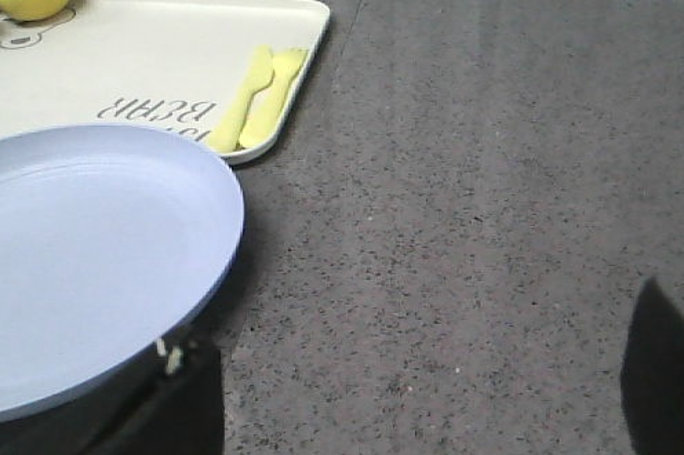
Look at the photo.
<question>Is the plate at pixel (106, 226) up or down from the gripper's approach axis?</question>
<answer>down</answer>
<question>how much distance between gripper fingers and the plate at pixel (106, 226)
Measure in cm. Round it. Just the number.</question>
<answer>35</answer>
